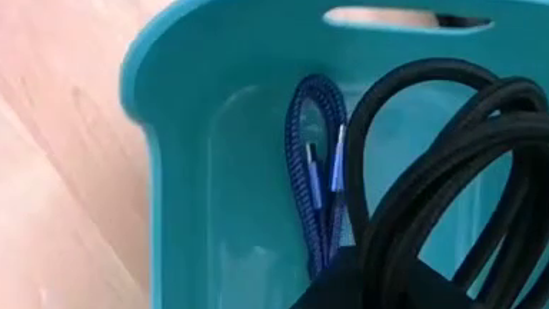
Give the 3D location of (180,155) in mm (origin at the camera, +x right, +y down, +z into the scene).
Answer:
(-29, 0, 148)

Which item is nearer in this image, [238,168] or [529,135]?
[529,135]

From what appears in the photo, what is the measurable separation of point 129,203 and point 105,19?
0.07 meters

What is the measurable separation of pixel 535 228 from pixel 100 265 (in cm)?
15.0

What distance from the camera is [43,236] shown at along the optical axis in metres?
0.18

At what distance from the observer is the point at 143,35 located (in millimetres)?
100

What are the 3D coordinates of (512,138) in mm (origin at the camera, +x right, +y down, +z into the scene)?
(46, -3, 86)

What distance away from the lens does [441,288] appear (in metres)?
0.08

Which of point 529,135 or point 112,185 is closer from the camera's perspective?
point 529,135

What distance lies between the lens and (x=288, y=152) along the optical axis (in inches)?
6.87

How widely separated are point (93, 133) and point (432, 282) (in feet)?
0.45

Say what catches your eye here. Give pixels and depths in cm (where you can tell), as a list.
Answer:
- blue-purple cable (315, 190)
- bin (182, 55): 11.7 cm

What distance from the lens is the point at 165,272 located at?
0.13m

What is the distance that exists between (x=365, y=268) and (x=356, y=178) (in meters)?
0.03

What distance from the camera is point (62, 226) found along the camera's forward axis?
0.580ft

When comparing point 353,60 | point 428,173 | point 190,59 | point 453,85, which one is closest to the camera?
point 428,173

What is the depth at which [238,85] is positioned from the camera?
0.575 ft

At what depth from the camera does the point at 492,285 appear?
0.10m
